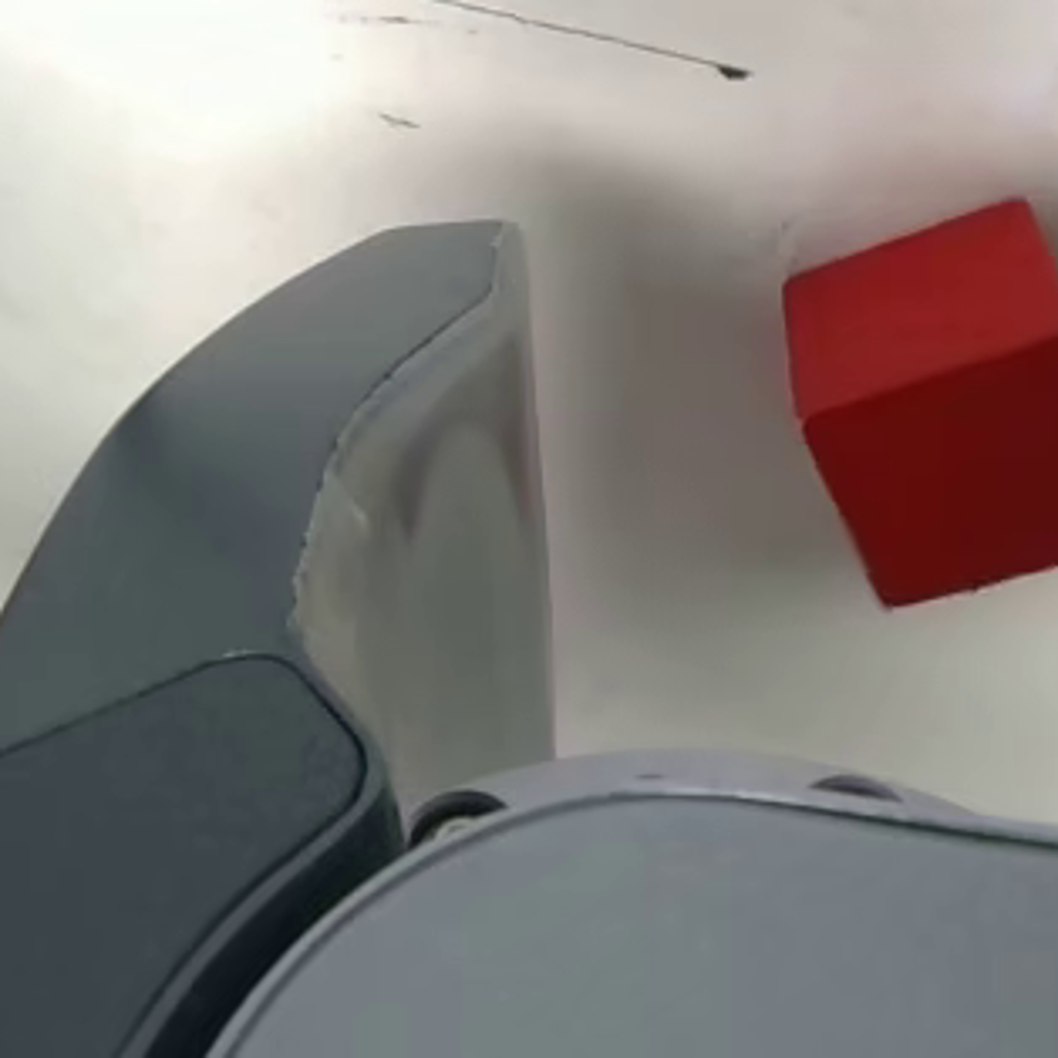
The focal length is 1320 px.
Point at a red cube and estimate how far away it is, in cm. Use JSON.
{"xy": [945, 389], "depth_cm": 17.9}
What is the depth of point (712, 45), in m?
0.20
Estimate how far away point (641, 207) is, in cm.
21.3
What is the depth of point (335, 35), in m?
0.20
